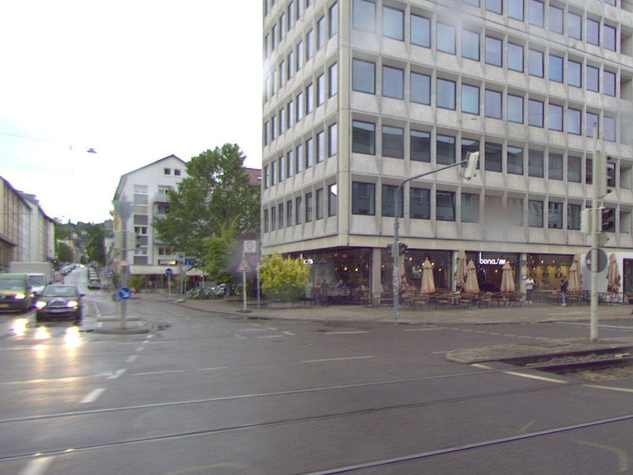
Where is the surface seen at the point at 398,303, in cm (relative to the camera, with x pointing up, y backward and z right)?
(-320, -2655, 419)

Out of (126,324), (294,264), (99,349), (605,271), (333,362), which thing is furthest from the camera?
(605,271)

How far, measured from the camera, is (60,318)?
78.3 feet

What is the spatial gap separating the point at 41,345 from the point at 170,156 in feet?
228

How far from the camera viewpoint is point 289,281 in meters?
30.0

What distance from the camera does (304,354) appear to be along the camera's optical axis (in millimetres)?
10019

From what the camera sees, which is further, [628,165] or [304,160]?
[628,165]

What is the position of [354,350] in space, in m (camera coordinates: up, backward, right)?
(-2.13, -10.32, 0.74)

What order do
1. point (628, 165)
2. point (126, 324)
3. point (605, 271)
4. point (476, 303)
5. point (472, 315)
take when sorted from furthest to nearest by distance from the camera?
point (628, 165)
point (605, 271)
point (476, 303)
point (472, 315)
point (126, 324)

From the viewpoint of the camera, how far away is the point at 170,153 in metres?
79.0

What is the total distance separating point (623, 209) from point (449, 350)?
36791 millimetres

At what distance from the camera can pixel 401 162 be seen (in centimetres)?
3101

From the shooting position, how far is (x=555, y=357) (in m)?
9.07

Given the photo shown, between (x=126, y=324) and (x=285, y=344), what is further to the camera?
(x=126, y=324)

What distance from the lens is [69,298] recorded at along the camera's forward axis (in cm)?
2431

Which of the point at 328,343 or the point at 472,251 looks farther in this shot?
the point at 472,251

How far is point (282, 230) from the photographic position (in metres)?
38.4

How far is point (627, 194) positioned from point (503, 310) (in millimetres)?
23445

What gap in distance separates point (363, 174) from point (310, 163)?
4543 mm

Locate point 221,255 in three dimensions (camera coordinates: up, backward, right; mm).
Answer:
(-1335, -39944, -6708)

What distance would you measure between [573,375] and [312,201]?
1046 inches

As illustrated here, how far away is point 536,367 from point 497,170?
2800 cm

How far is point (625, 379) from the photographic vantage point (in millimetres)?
6676
